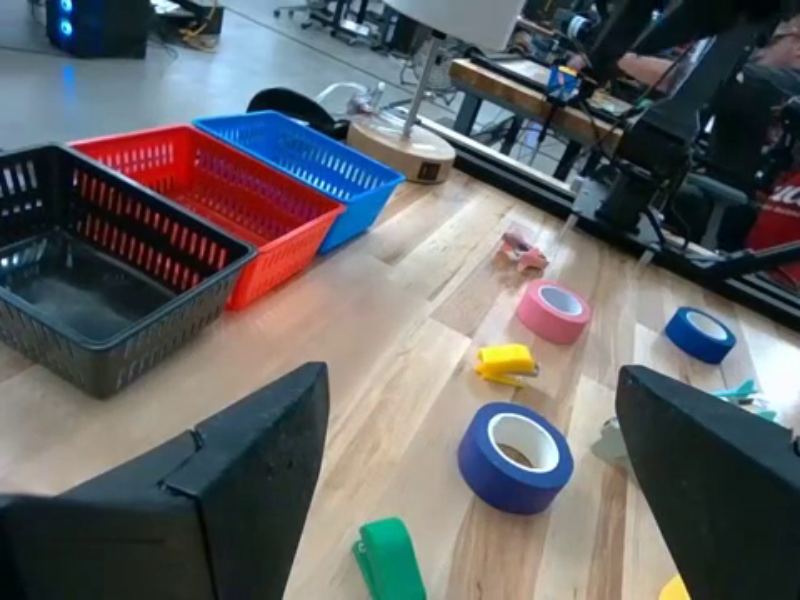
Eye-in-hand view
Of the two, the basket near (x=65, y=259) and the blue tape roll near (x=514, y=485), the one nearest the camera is the blue tape roll.
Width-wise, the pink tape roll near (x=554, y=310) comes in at 0.06m.
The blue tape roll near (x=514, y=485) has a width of 0.06m.
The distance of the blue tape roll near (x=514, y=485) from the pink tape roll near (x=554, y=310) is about 0.20m.
